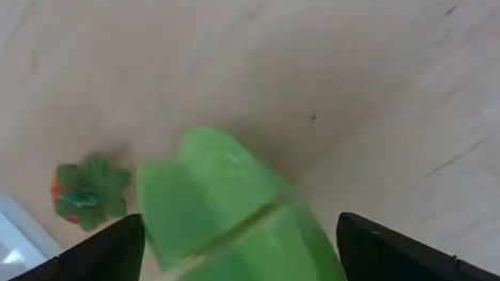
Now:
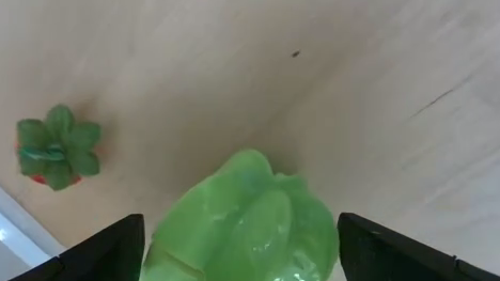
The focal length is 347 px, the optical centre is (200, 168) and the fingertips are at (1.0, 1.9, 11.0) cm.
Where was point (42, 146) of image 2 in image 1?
[76, 190]
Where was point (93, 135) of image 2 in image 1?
[124, 181]
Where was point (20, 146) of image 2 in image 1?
[58, 187]
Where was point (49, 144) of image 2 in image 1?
[83, 188]
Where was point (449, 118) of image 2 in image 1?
[455, 184]
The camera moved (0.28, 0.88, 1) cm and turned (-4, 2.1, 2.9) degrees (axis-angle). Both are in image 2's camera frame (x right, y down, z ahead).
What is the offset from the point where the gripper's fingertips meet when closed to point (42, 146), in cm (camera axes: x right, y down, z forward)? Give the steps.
In image 1: (76, 190)
Lens distortion: small
With the camera's turn undone = (76, 190) rotated by (4, -2.1, -2.9) degrees = (62, 173)
Parallax in y = 173 - 146 = 27 px
Pixels from centre = 173 - 168 = 5 px
Depth = (focal length · move down - pixels from centre · move ahead) / parallax = (347 · 0.88 - 5 · 1) / 27 = (305.36 - 5) / 27 = 300.36 / 27 = 11.1 cm
Right of the camera = (x - centre x) · depth / focal length = (42 - 200) · 11.1 / 347 = -5.1 cm
Down from the camera = (y - centre y) · depth / focal length = (146 - 168) · 11.1 / 347 = -0.7 cm
From the fingertips = (right, down, depth) - fingertips = (-5.1, -0.7, 11.1) - (1.0, 1.9, 11.0) = (-6.1, -2.6, 0.1) cm
Between the fingers? no
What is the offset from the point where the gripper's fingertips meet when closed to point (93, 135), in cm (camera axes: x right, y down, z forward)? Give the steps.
In image 1: (124, 181)
Lens distortion: small
With the camera's turn undone = (124, 181) rotated by (4, -2.1, -2.9) degrees = (111, 161)
Parallax in y = 161 - 135 = 26 px
Pixels from centre = 161 - 168 = -7 px
Depth = (focal length · move down - pixels from centre · move ahead) / parallax = (347 · 0.88 - (-7) · 1) / 26 = (305.36 - (-7)) / 26 = 312.36 / 26 = 12.0 cm
Right of the camera = (x - centre x) · depth / focal length = (93 - 200) · 12.0 / 347 = -3.7 cm
Down from the camera = (y - centre y) · depth / focal length = (135 - 168) · 12.0 / 347 = -1.1 cm
From the fingertips = (right, down, depth) - fingertips = (-3.7, -1.1, 12.0) - (1.0, 1.9, 11.0) = (-4.7, -3.0, 1.0) cm
Between the fingers? no
